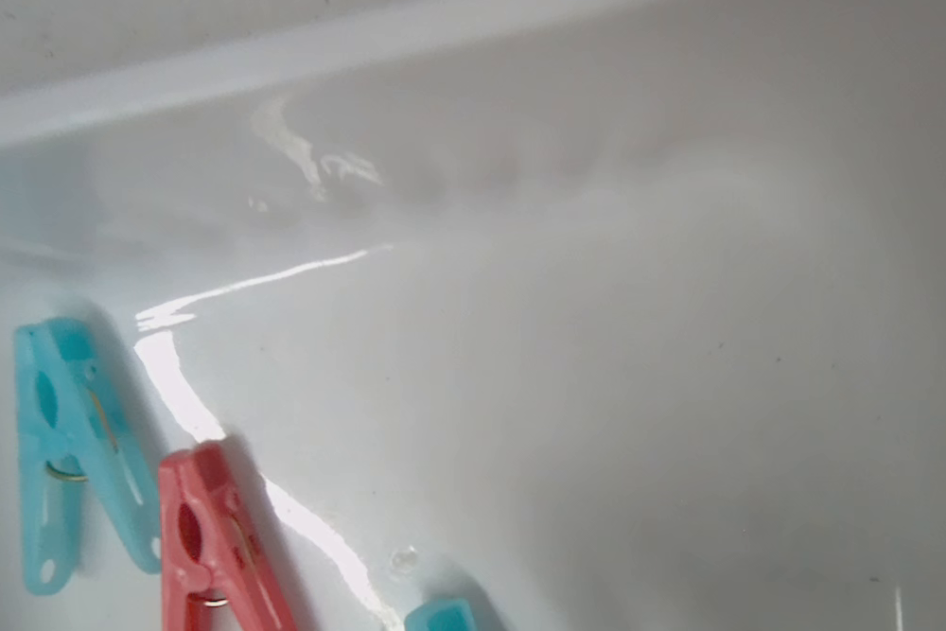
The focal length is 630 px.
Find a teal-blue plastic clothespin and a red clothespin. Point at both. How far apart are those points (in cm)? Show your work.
Teal-blue plastic clothespin: at (78, 444), depth: about 13.6 cm
Red clothespin: at (217, 562), depth: about 13.5 cm
Offset in the image plane: about 3.8 cm
Depth offset = 13.6 - 13.5 = 0.1 cm
Straight-line distance = sqrt(offset in the image plane^2 + depth offset^2) = sqrt(3.8^2 + 0.1^2) = 3.8 cm
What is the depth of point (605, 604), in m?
0.14
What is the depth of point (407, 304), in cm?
14.0
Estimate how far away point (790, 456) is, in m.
0.14
